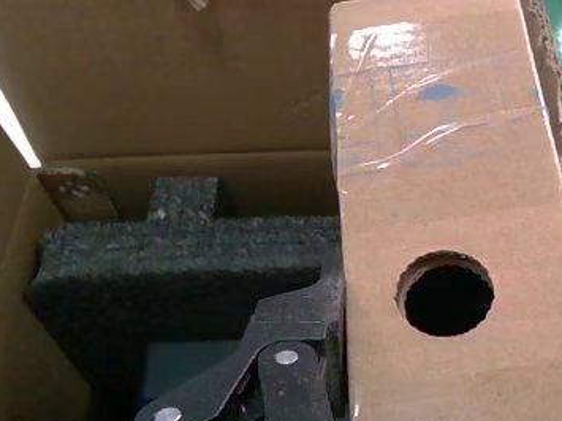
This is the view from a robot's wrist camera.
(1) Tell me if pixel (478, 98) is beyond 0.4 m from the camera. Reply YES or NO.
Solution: NO
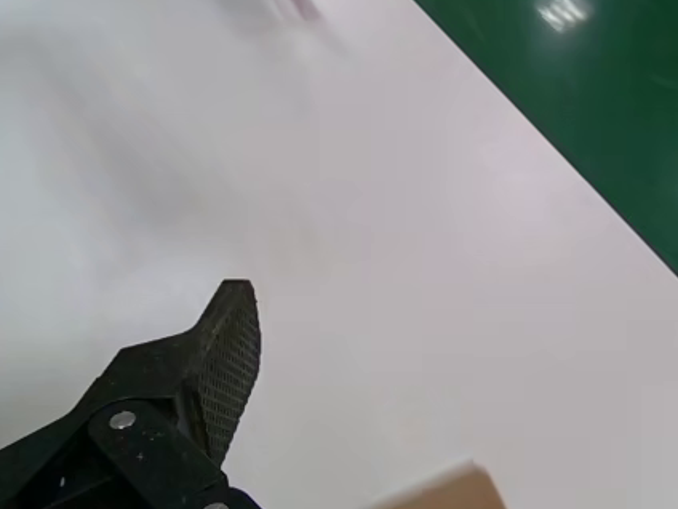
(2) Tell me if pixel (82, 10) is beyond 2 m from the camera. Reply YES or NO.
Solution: NO
